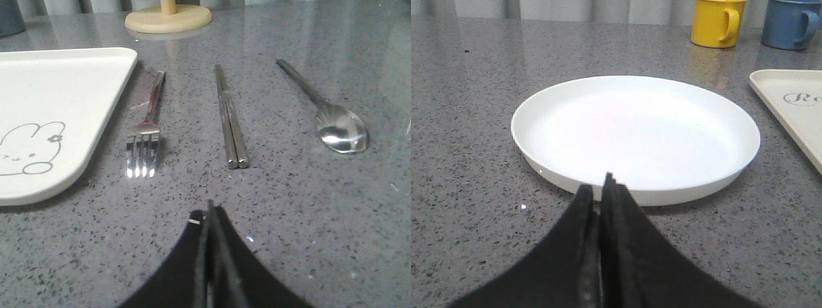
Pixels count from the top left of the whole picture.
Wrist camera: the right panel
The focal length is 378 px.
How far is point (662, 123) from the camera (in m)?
0.328
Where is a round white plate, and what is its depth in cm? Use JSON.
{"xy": [634, 130], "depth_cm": 31.6}
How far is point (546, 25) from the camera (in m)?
0.661
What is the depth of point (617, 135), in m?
0.306
